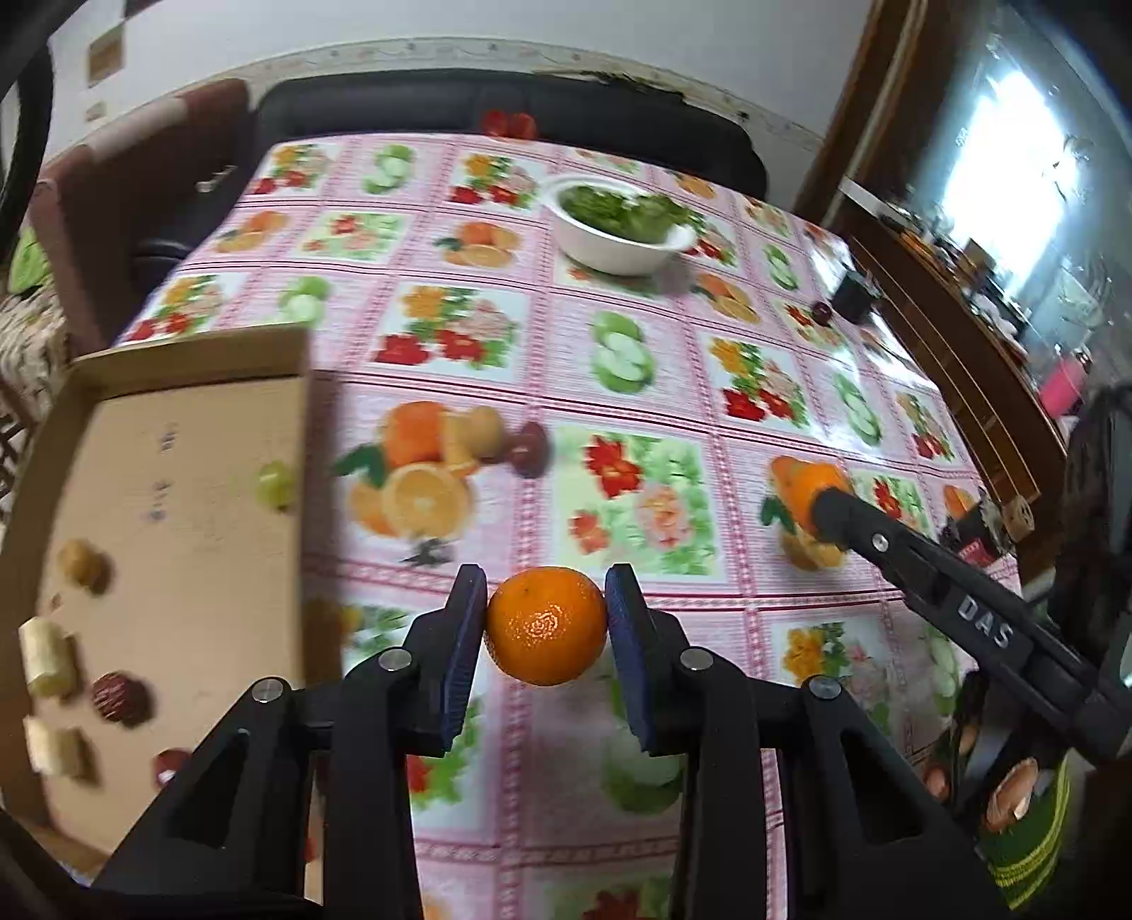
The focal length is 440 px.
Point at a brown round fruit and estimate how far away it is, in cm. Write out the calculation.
Pixel: (528, 451)
Edges: (528, 422), (528, 478)
Span in the image = 478 − 422 = 56 px
Physical span ≈ 3.0 cm
Depth = focal length × physical span ÷ span in the image = 440 × 3.0 ÷ 56 = 23.6 cm
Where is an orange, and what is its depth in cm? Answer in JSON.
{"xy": [544, 630], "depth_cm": 10.8}
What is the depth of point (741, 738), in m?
0.056
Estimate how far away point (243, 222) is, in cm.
33.2
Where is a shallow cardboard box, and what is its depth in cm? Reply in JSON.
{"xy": [182, 515], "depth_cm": 16.8}
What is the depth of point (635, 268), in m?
0.347
